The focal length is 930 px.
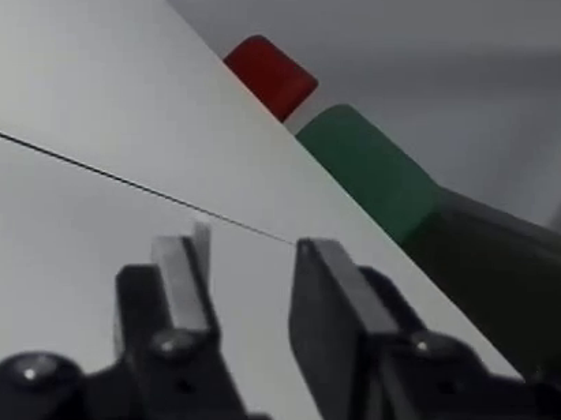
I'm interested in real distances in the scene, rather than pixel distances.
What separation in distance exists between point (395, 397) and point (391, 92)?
6.512 ft

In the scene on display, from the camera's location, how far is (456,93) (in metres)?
2.128

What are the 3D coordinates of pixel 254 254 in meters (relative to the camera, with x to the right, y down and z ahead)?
(-0.019, 0.030, 0.651)

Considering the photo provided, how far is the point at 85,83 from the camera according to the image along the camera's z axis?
2.917ft

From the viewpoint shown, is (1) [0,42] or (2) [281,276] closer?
(2) [281,276]

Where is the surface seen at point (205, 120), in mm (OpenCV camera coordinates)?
(-79, -94, 984)

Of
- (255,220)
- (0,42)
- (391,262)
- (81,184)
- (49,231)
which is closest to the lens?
(49,231)

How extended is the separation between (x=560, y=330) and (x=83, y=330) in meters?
1.474

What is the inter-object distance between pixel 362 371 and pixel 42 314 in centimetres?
30.4

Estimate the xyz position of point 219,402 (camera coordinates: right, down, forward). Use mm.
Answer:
(-8, 23, 113)

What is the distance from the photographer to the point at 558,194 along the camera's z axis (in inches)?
91.42

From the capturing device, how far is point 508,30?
2101mm

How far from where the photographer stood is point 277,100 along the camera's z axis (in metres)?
1.615

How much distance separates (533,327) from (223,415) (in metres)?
1.734

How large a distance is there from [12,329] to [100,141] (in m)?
0.358

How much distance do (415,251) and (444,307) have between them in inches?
37.98

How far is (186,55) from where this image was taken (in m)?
1.350

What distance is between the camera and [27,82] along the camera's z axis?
0.788 meters

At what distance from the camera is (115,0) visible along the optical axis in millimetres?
1538

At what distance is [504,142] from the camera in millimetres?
2220

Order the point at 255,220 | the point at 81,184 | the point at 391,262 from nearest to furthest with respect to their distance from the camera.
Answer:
the point at 81,184 < the point at 255,220 < the point at 391,262

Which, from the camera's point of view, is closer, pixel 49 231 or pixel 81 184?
pixel 49 231
